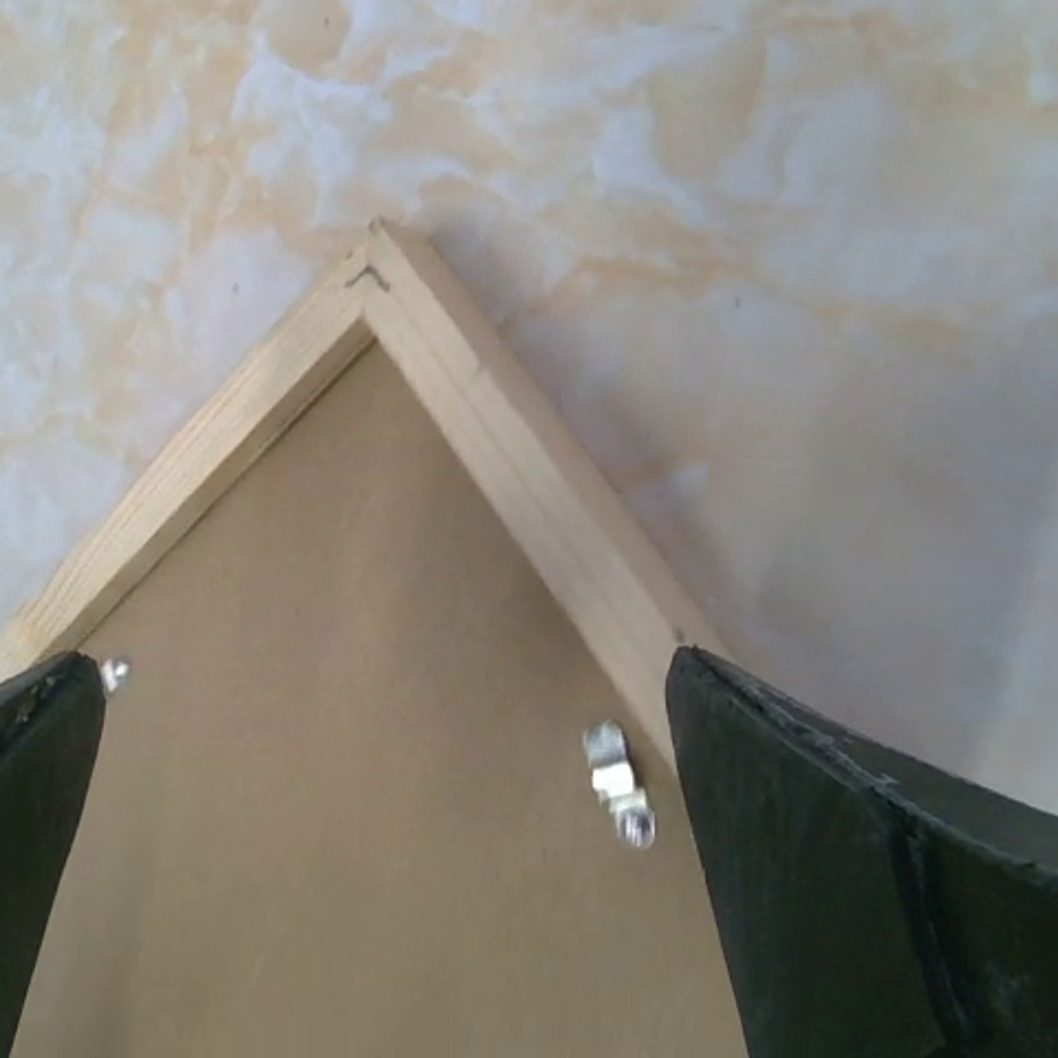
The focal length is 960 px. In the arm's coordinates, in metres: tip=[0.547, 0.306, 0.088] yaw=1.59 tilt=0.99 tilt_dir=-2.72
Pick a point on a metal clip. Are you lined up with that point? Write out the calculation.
Metal clip: at (605, 743)
Spot straight below the gripper: (522, 638)
Error right in the picture ≈ 0.018 m
Error up in the picture ≈ -0.020 m
Picture right, in the arm's axes = (cos(yaw), sin(yaw)) = (cos(1.59), sin(1.59)) = (-0.019, 1.000)
Picture up, in the arm's axes = (-sin(yaw), cos(yaw)) = (-1.000, -0.019)
Move = error right × picture right + error up × picture up = 0.018 × (-0.019, 1.000) + (-0.020) × (-1.000, -0.019) = (0.020, 0.018) m
Target = tip + move = (0.547, 0.306) + (0.020, 0.018) = (0.567, 0.324) m
Distance to move = √(0.020² + 0.018²) = 0.027 m
Lined up (within 0.02 m)? 0.027 ≥ 0.02, so no
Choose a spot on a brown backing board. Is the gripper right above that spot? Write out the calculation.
Brown backing board: at (358, 887)
Spot straight below the gripper: (522, 638)
Error right in the picture ≈ -0.042 m
Error up in the picture ≈ -0.060 m
Picture right, in the arm's axes = (cos(yaw), sin(yaw)) = (cos(1.59), sin(1.59)) = (-0.019, 1.000)
Picture up, in the arm's axes = (-sin(yaw), cos(yaw)) = (-1.000, -0.019)
Move = error right × picture right + error up × picture up = -0.042 × (-0.019, 1.000) + (-0.060) × (-1.000, -0.019) = (0.061, -0.041) m
Target = tip + move = (0.547, 0.306) + (0.061, -0.041) = (0.608, 0.265) m
Distance to move = √(0.061² + (-0.041)²) = 0.073 m
Lined up (within 0.02 m)? 0.073 ≥ 0.02, so no
